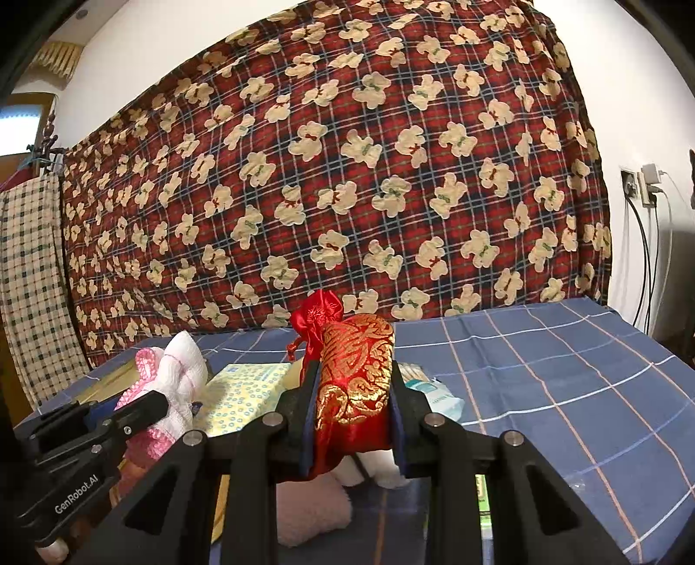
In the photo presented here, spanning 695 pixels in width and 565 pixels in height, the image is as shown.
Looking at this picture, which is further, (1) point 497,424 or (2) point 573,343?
(2) point 573,343

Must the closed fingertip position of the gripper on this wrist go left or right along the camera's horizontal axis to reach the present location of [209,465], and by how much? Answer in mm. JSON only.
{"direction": "left", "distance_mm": 43}

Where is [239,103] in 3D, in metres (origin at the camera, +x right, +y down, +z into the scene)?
(-0.235, -0.415, 0.417)

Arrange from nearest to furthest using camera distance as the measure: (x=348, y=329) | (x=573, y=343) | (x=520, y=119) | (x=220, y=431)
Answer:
(x=348, y=329), (x=220, y=431), (x=573, y=343), (x=520, y=119)

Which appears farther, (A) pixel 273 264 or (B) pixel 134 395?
(A) pixel 273 264

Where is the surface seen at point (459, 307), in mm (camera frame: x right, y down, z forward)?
(209, 15, 486)

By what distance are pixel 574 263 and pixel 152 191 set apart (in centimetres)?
97.0

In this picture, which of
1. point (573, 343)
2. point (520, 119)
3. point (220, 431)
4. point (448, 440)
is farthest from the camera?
point (520, 119)

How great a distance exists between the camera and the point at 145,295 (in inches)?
22.41

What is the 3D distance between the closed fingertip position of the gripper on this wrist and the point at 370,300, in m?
0.382

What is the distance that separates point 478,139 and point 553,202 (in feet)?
0.635

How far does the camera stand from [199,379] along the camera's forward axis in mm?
174

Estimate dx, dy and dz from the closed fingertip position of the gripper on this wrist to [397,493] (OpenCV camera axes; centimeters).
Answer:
(3.4, 10.8, 2.9)

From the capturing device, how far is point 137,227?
50.3 cm

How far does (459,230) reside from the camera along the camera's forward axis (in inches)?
17.46

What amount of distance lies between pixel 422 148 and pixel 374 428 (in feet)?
1.501

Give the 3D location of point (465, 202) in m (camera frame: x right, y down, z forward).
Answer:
(0.207, -0.174, 0.426)

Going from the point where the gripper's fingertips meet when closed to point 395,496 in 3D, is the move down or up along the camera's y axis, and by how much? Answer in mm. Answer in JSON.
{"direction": "down", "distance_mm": 108}

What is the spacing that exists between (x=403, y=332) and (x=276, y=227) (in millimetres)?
298

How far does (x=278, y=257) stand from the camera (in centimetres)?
48.9

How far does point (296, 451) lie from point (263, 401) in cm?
17.7

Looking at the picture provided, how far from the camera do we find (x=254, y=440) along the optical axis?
0.066m

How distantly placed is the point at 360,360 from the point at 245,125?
1.760ft

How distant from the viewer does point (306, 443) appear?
0.071 m

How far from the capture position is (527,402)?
21.5cm

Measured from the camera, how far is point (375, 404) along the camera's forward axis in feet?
0.286
